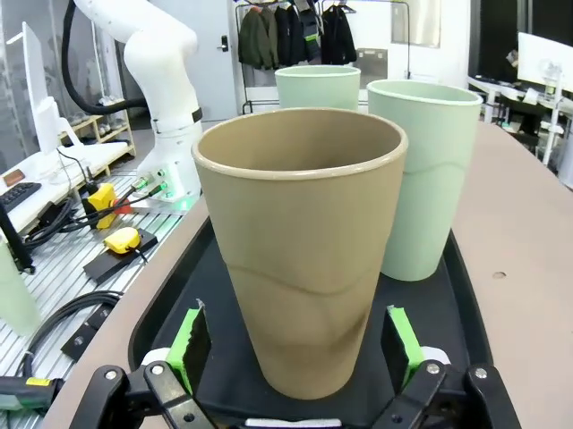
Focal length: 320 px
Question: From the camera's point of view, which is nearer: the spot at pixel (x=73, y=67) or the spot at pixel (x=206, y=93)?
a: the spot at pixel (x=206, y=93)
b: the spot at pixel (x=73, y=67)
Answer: b

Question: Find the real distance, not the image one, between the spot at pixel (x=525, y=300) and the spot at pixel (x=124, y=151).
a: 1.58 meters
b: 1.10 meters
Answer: b

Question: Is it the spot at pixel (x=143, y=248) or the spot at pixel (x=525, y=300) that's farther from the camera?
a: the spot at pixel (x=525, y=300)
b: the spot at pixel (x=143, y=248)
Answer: b

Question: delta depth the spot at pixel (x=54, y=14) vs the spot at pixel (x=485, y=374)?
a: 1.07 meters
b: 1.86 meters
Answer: b

